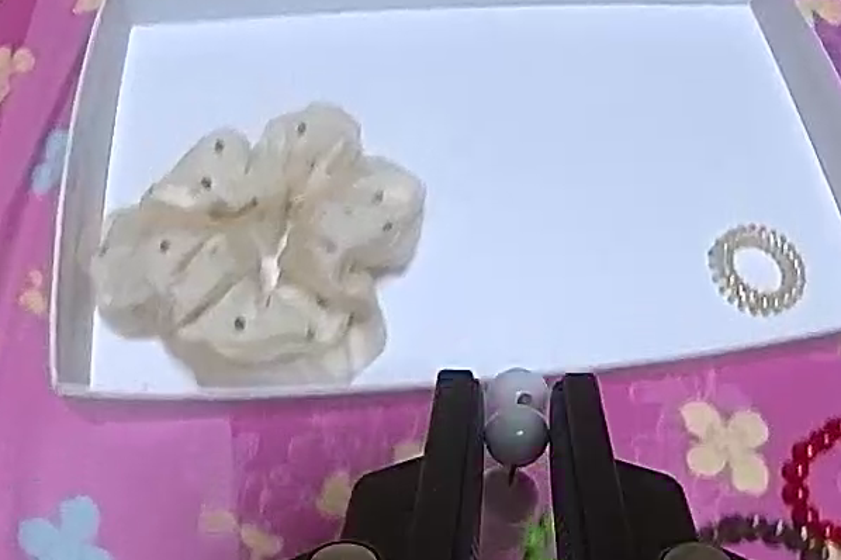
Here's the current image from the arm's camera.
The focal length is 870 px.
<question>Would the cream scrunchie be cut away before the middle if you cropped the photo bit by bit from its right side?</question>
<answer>no</answer>
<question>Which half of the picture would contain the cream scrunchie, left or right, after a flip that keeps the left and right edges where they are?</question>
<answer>left</answer>
